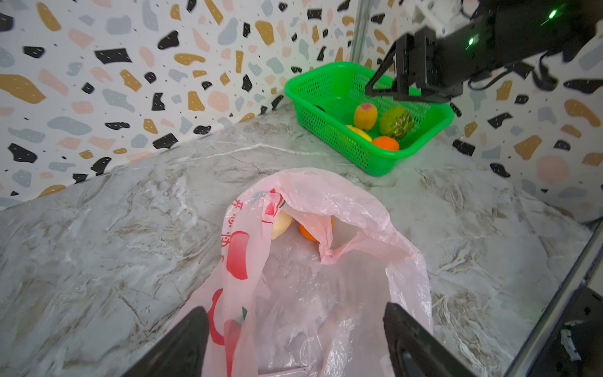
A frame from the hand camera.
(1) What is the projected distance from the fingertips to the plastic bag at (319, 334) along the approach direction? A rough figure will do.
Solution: 13 centimeters
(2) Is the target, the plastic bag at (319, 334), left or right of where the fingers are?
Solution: right
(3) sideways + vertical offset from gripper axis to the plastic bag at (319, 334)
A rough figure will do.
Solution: 3 centimeters right and 22 centimeters down
